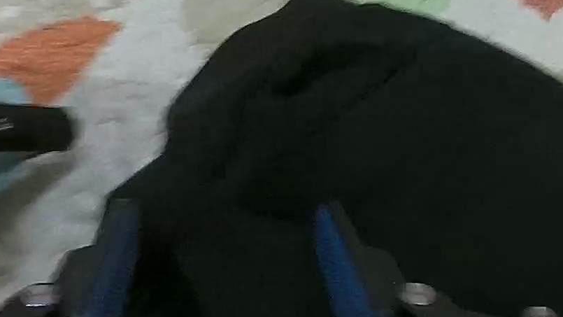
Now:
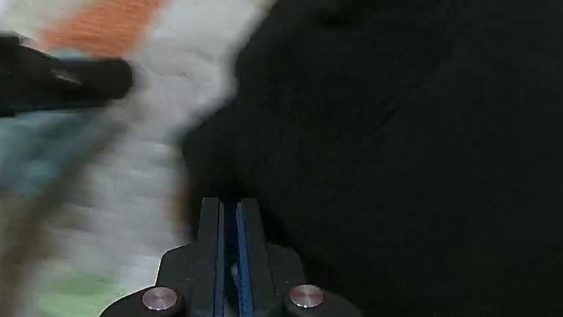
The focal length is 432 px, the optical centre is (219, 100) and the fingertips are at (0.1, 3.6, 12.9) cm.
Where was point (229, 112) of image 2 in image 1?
[159, 164]
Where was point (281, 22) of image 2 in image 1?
[227, 79]
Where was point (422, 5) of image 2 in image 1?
[373, 76]
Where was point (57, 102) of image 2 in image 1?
out of view
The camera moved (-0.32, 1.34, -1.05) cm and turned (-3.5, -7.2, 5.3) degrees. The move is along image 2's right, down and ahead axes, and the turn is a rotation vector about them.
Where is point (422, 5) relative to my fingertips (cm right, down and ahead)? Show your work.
Match in image 1: (373, 76)
Lens distortion: too large to triangulate
Estimated depth ≈ 15.0 cm
Right of the camera ≈ 7.8 cm
Down from the camera ≈ -3.6 cm
From the fingertips = (right, down, depth) - fingertips = (7.8, -3.6, 15.0) - (0.1, 3.6, 12.9) = (7.7, -7.2, 2.1) cm
If I closed now, would that point be between the fingertips? no
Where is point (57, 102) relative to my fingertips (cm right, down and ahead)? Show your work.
Match in image 1: out of view, so can't triangulate
Estimated depth ≈ 16.4 cm
Right of the camera ≈ -6.5 cm
Down from the camera ≈ 0.1 cm
From the fingertips = (right, down, depth) - fingertips = (-6.5, 0.1, 16.4) - (0.1, 3.6, 12.9) = (-6.6, -3.5, 3.5) cm
If I closed now, would that point be between the fingertips? no
